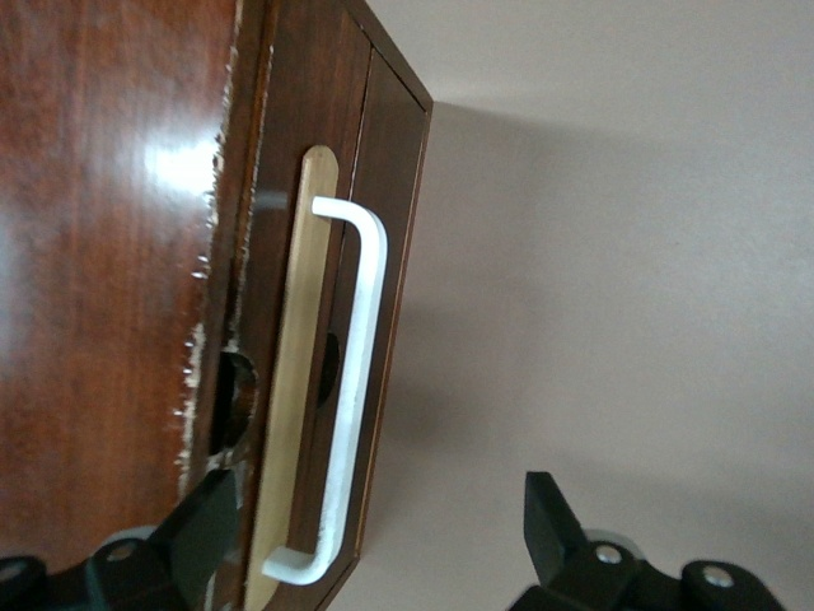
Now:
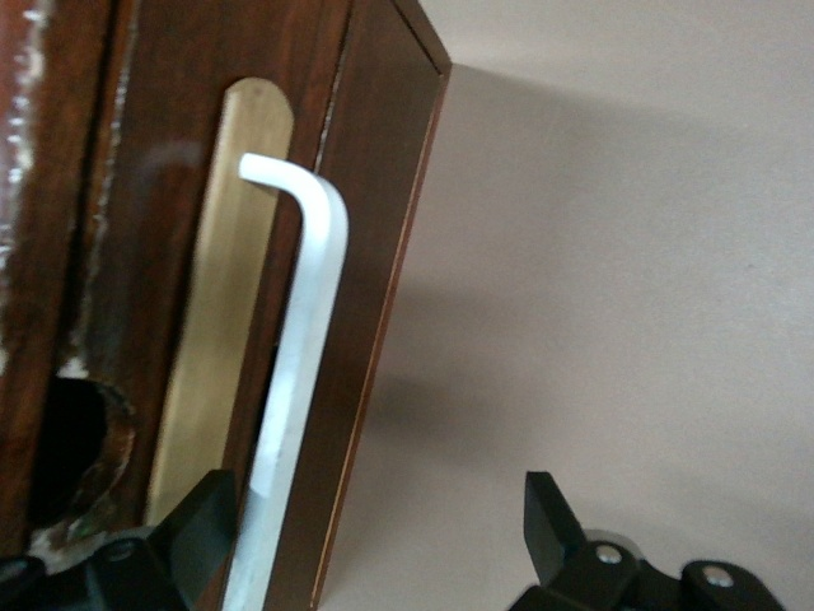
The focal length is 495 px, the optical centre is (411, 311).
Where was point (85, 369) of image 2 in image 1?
[237, 346]
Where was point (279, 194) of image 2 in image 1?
[332, 221]
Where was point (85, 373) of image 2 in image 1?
[237, 349]
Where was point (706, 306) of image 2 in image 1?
[647, 276]
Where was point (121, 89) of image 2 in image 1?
[256, 168]
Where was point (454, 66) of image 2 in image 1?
[435, 104]
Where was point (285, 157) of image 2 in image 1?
[335, 195]
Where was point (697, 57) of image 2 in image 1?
[622, 88]
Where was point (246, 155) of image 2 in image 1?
[315, 198]
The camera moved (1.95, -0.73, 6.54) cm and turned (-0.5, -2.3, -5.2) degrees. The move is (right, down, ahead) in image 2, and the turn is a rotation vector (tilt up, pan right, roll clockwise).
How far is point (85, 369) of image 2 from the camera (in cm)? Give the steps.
In image 1: (237, 346)
Lens distortion: small
With the camera's turn undone = (237, 346) rotated by (0.5, 2.3, 5.2) degrees = (257, 326)
Disparity in x = 257 - 85 = 172 px
Pixels from centre = 257 - 411 = -154 px
Depth = (focal length * move right - pixels from centre * move ahead) / disparity = (495 * 1.95 - (-154) * 6.54) / 172 = (965.25 - (-1007.16)) / 172 = 1972.41 / 172 = 11.5 cm
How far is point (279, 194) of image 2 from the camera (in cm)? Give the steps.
In image 1: (332, 221)
Lens distortion: small
With the camera's turn undone = (332, 221) rotated by (0.5, 2.3, 5.2) degrees = (361, 211)
Disparity in x = 361 - 279 = 82 px
Pixels from centre = 361 - 411 = -50 px
Depth = (focal length * move right - pixels from centre * move ahead) / disparity = (495 * 1.95 - (-50) * 6.54) / 82 = (965.25 - (-327)) / 82 = 1292.25 / 82 = 15.8 cm
